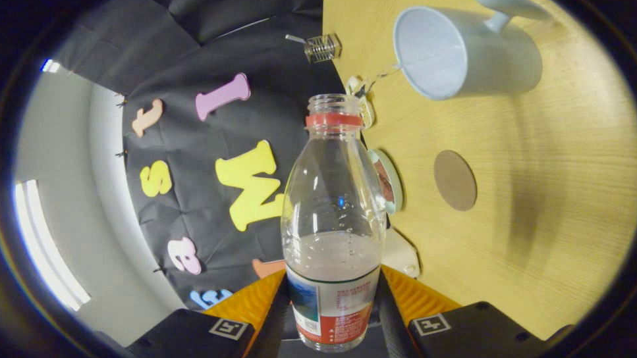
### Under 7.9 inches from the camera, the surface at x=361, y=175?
Yes

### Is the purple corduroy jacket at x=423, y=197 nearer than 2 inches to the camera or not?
Purple corduroy jacket not found

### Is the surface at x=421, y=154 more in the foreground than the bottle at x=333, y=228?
No

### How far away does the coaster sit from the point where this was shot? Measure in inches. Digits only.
10.1

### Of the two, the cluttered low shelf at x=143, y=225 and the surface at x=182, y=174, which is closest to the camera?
Not found

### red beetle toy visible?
No

